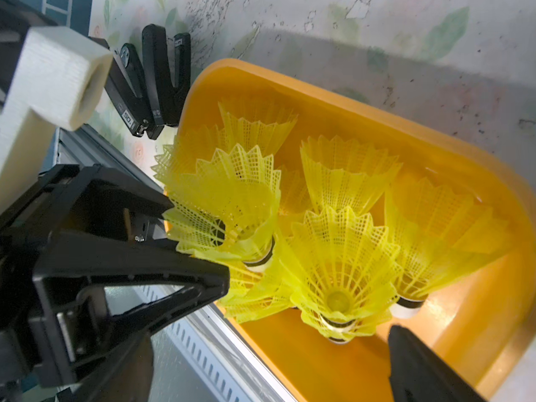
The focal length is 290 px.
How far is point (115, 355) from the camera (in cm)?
8.0
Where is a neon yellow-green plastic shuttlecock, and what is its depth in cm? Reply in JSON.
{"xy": [251, 132], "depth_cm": 21.3}
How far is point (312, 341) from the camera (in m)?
0.205
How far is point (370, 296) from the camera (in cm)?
14.9
